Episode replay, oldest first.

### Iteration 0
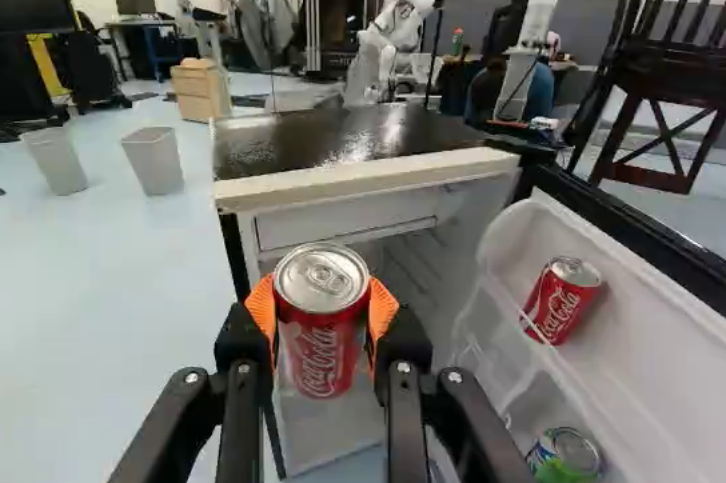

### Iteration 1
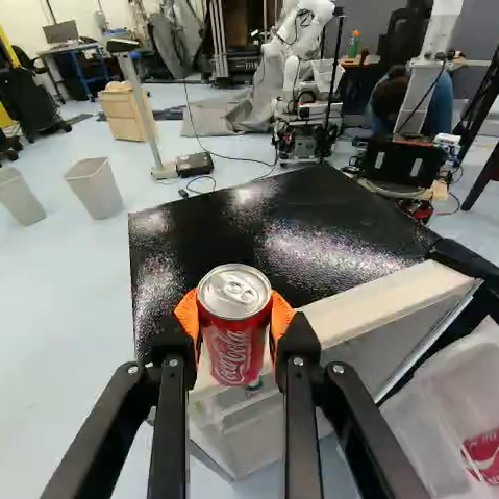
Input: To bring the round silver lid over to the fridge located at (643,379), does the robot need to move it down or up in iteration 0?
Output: down
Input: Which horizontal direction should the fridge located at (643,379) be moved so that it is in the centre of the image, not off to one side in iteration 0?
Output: left
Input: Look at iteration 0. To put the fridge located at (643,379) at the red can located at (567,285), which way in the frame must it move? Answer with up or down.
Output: up
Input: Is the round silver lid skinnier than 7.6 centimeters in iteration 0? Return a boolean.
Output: True
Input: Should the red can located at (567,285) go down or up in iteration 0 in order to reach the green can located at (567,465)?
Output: down
